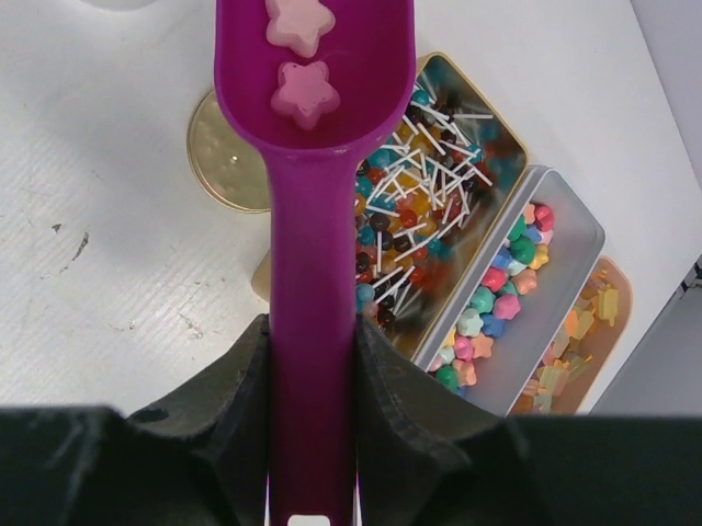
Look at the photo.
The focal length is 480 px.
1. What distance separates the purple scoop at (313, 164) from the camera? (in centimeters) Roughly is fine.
12
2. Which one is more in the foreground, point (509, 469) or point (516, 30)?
point (509, 469)
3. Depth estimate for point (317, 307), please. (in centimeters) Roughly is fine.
12
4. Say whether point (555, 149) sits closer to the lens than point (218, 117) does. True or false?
false
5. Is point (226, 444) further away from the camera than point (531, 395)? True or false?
false
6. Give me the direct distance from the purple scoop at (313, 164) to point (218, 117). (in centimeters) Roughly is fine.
18
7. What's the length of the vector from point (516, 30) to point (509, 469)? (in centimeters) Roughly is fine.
42
